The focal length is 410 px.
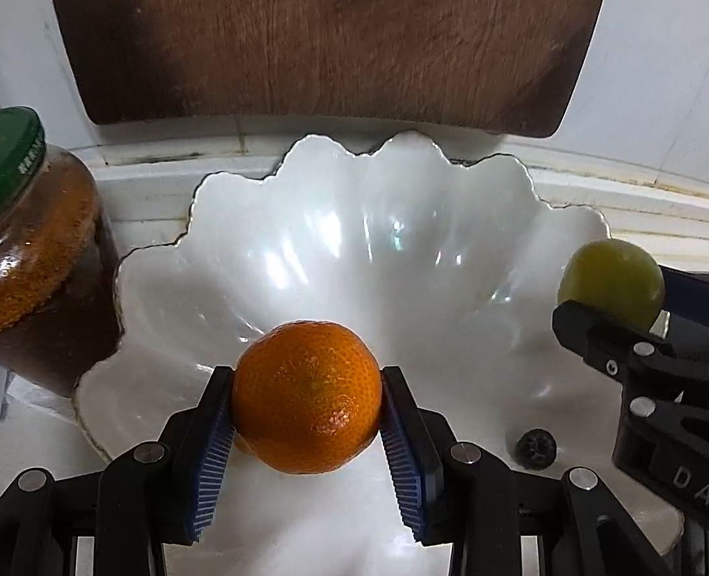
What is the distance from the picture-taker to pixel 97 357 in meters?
0.166

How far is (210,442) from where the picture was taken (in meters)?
0.079

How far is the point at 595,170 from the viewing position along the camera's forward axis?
272mm

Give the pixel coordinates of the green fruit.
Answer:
(612,282)

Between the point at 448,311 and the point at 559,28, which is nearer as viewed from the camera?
the point at 559,28

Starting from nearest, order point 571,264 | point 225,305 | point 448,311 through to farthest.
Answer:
point 571,264
point 225,305
point 448,311

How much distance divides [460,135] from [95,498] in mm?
258

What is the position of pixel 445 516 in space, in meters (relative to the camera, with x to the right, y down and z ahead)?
(0.018, 0.043, 0.067)

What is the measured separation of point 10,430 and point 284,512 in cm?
17.8

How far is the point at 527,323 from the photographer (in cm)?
23.5

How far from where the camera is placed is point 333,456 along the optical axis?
0.096m

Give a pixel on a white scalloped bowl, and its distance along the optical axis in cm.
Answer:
(377,234), 24.9 cm

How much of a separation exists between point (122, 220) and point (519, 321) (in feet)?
0.925

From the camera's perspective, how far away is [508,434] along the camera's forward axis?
7.77 inches

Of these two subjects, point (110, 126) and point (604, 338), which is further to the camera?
point (110, 126)

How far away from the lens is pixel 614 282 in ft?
0.427

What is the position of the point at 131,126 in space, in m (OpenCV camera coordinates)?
(-0.141, -0.104, 0.219)

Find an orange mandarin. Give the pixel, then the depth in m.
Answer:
[308,396], 0.095 m

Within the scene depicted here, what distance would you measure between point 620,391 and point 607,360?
0.347ft

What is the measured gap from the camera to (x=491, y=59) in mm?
168
